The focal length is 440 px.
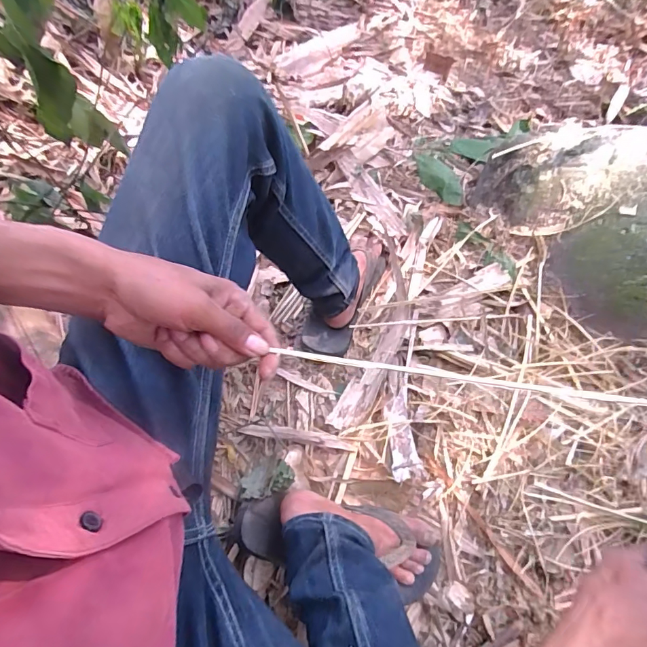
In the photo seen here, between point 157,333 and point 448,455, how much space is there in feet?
1.521

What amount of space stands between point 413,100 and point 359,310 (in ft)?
2.969

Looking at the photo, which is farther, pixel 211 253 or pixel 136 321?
pixel 211 253

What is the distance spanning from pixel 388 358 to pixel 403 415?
0.109 metres

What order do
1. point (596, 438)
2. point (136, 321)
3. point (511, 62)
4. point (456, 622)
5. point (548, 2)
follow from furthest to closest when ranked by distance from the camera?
point (548, 2) → point (511, 62) → point (596, 438) → point (456, 622) → point (136, 321)

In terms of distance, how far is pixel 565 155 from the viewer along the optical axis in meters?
0.763

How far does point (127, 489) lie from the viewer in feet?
0.853

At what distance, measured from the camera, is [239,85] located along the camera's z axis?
38.8cm

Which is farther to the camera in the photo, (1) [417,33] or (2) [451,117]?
(1) [417,33]

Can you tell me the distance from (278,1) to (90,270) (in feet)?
4.937

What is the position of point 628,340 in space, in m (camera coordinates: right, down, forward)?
(0.475, 0.029, 0.664)

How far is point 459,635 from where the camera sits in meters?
0.515

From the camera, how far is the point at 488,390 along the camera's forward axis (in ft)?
2.153

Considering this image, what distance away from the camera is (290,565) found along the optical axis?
44.4 cm

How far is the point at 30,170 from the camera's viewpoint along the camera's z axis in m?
0.819

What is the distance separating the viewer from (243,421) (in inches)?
26.09

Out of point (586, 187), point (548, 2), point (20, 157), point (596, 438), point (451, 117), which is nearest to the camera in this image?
point (596, 438)

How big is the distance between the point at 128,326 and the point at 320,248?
31.9 cm

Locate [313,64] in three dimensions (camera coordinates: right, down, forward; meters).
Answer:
(-0.024, -0.753, 1.335)

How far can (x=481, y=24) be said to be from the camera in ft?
5.316

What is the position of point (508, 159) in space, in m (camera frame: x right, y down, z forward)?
(0.350, -0.305, 0.834)

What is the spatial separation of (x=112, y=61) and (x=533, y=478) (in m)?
1.346

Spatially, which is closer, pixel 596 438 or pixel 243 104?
pixel 243 104
